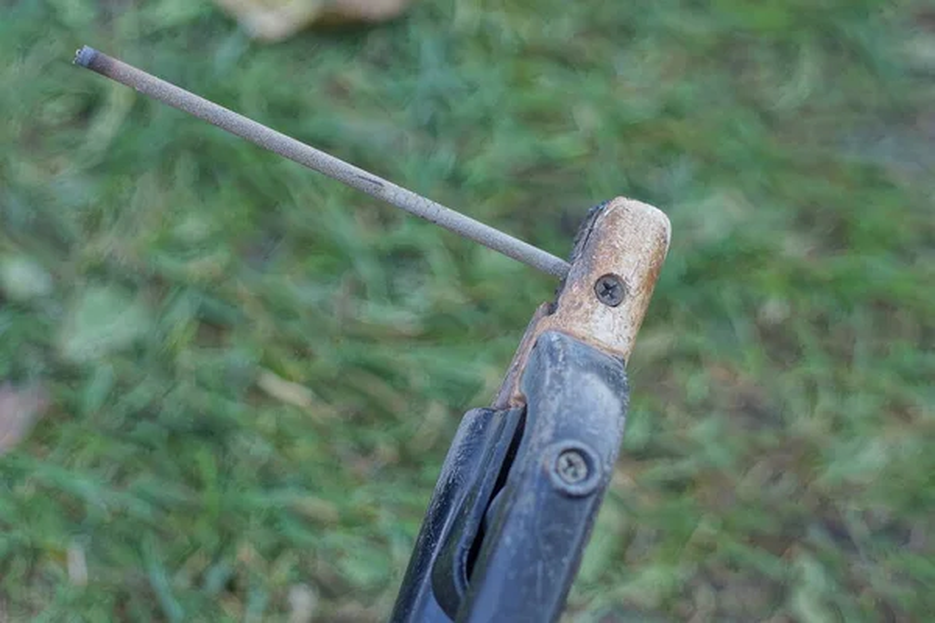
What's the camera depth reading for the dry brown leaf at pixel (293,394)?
63 cm.

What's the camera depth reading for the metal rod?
45 cm.

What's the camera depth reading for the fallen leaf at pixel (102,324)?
64 cm.

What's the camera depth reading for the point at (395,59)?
74 cm.

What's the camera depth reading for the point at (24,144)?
68 cm.

